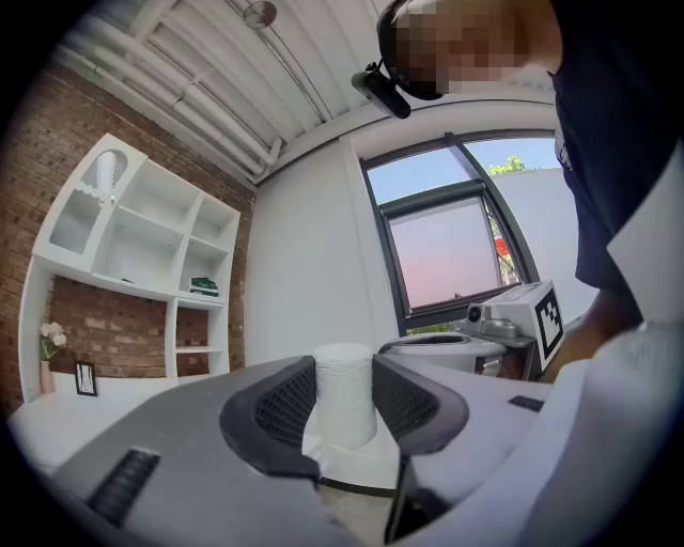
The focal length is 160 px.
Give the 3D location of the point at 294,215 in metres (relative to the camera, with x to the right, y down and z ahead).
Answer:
(-0.417, -0.497, 1.309)

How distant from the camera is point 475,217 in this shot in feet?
3.501

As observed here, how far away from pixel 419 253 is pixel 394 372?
1.260m

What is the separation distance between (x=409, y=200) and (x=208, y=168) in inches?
75.52

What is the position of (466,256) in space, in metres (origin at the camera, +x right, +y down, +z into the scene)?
(0.927, -0.121, 1.038)

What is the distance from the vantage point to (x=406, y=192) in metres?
1.350

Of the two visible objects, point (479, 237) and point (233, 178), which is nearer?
point (479, 237)

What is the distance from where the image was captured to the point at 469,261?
1020mm

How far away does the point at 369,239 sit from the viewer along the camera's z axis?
0.953 meters

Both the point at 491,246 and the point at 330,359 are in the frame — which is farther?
the point at 491,246

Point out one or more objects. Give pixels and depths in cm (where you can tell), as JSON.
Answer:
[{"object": "cylinder", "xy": [344, 394], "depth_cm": 9.7}, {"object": "white wall shelf", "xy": [129, 247]}]

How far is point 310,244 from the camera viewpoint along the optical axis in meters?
1.141

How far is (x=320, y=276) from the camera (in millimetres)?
1031

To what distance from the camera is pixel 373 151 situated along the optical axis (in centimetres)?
150.1

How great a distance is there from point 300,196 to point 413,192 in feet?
3.368

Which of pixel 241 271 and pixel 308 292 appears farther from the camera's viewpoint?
pixel 241 271

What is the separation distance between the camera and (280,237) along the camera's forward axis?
130.5cm

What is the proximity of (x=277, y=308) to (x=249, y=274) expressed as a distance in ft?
1.723
